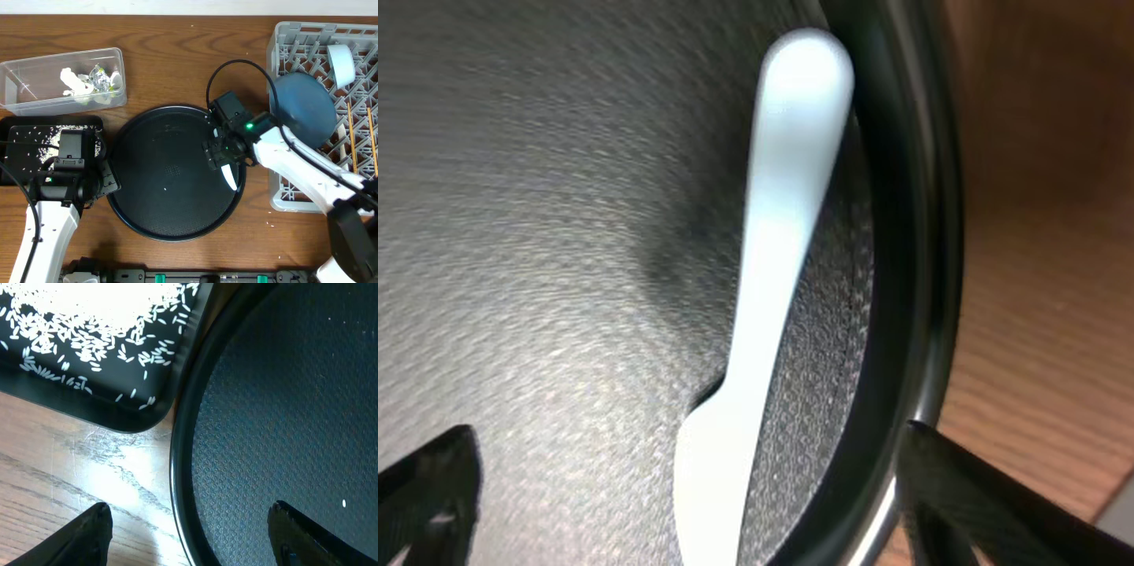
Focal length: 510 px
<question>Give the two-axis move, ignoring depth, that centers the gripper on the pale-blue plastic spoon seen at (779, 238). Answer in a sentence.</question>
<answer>Move 1.0 inches to the right and 0.9 inches up.</answer>
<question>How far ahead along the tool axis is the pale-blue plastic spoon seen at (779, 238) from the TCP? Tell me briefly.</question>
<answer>Something like 2.5 inches.</answer>
